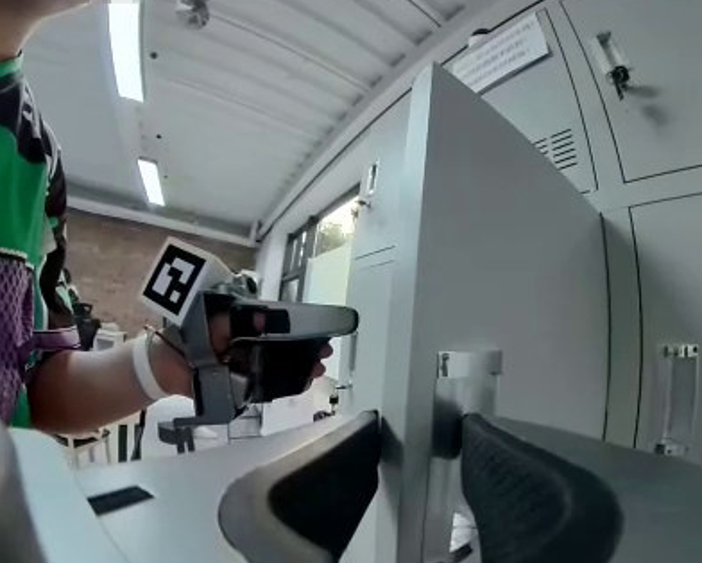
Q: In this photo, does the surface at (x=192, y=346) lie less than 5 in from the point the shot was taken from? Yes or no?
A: No.
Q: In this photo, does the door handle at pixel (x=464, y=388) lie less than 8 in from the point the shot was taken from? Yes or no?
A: Yes.
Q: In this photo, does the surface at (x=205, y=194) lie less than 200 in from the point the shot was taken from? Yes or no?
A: Yes.
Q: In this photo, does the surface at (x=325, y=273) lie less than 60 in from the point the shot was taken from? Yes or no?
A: No.
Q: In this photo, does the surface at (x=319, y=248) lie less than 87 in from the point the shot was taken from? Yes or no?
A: No.
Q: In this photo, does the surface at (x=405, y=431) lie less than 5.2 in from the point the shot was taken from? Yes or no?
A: Yes.
